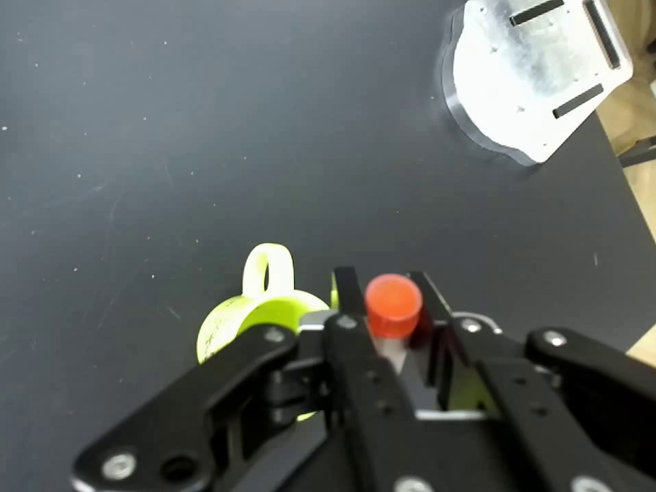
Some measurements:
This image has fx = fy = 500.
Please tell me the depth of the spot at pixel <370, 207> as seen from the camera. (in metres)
0.484 meters
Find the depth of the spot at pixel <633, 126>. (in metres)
1.993 meters
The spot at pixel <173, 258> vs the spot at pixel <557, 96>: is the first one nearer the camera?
Yep
